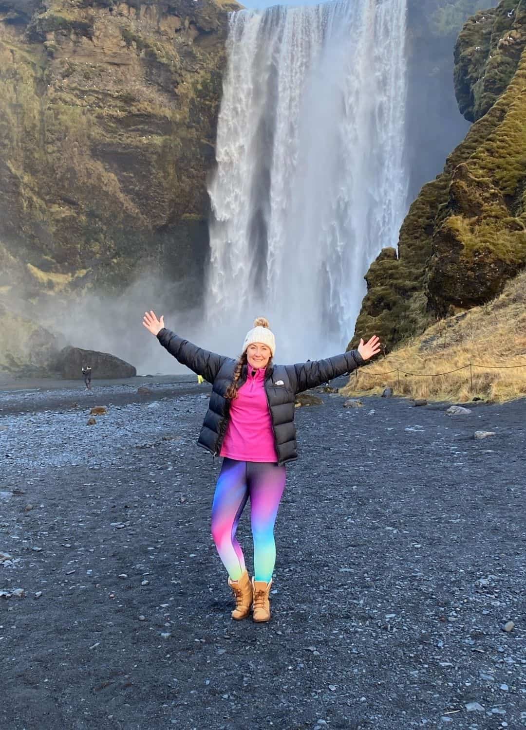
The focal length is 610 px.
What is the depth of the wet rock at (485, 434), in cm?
1062.5
